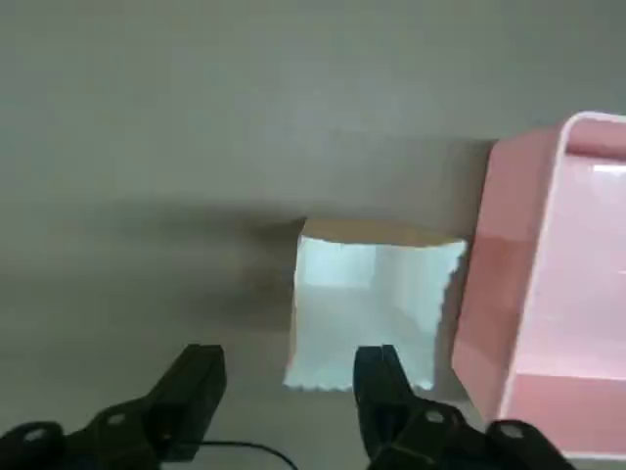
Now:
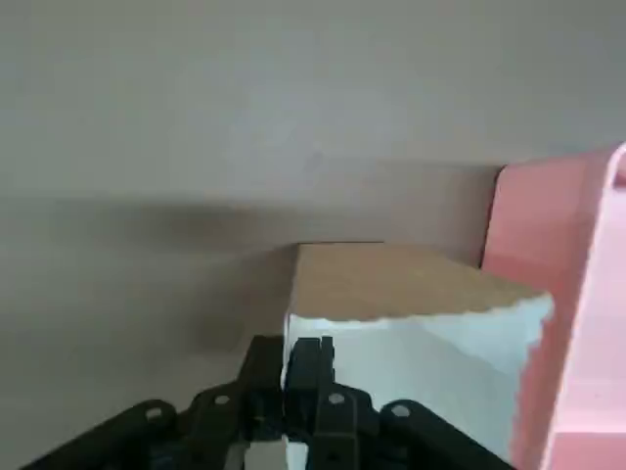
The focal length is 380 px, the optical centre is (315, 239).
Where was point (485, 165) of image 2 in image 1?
[481, 140]
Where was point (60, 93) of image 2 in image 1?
[135, 87]
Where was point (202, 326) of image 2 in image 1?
[240, 273]
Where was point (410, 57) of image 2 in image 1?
[413, 52]
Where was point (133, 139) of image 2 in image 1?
[189, 122]
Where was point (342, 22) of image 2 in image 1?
[356, 24]
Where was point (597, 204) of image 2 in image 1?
[552, 168]
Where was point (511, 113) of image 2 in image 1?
[502, 98]
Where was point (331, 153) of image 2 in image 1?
[345, 133]
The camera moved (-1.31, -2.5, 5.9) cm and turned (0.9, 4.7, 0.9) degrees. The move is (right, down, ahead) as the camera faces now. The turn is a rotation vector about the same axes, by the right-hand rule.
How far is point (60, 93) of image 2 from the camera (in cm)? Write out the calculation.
Same point in image 1: (135, 87)
Lens distortion: small
Corrected for the turn = (135, 87) rotated by (-0.9, -4.7, -0.9) degrees = (94, 91)
Parallax in x = 94 - 60 = 34 px
Pixels from centre = 94 - 315 = -221 px
Depth = (focal length × move right - pixels from centre × move ahead) / parallax = (380 × (-1.31) - (-221) × 5.9) / 34 = (-497.8 - (-1303.9)) / 34 = 806.1 / 34 = 23.7 cm
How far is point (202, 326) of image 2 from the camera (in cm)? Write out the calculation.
Same point in image 1: (240, 273)
Lens distortion: small
Corrected for the turn = (240, 273) rotated by (-0.9, -4.7, -0.9) degrees = (207, 281)
Parallax in y = 281 - 326 = -45 px
Pixels from centre = 281 - 239 = 42 px
Depth = (focal length × move down - pixels from centre × move ahead) / parallax = (380 × (-2.5) - 42 × 5.9) / (-45) = (-950 - 247.8) / (-45) = -1197.8 / (-45) = 26.6 cm
